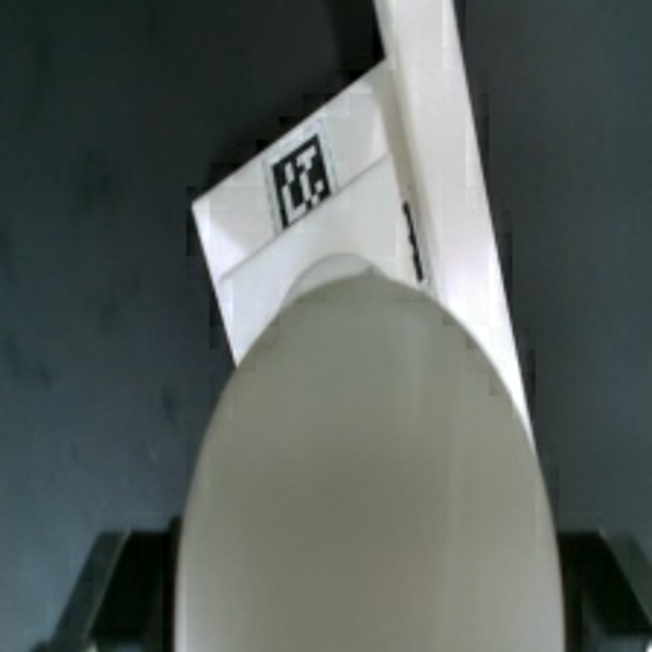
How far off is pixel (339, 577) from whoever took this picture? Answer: About 0.067 m from the camera.
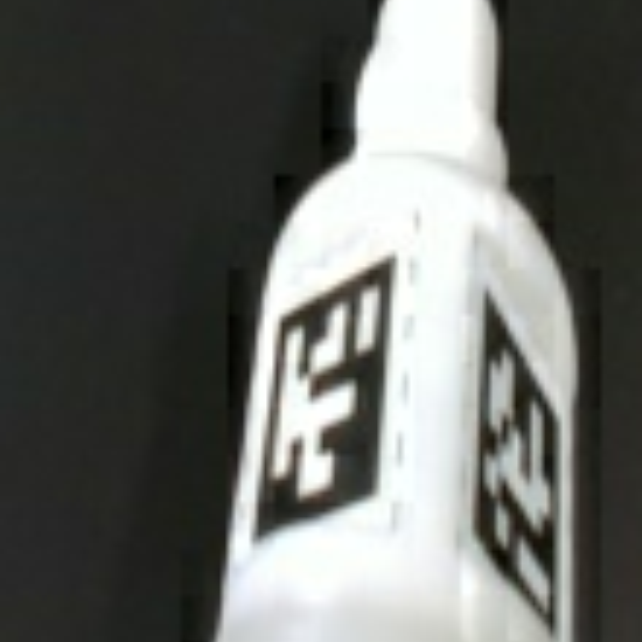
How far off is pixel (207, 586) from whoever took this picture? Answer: About 0.146 m from the camera.
